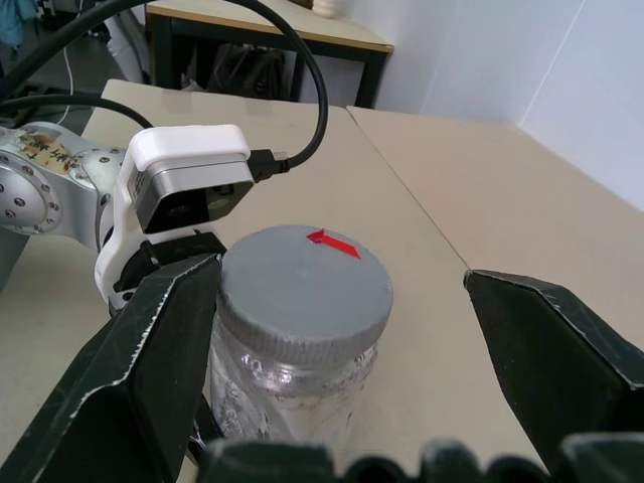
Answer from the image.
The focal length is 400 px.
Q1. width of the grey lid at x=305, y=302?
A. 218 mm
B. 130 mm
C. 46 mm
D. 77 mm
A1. C

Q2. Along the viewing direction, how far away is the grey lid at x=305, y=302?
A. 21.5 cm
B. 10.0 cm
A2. B

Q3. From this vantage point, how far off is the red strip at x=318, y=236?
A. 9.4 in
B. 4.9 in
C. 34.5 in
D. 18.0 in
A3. B

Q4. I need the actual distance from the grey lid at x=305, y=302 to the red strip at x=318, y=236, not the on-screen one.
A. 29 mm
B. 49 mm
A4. A

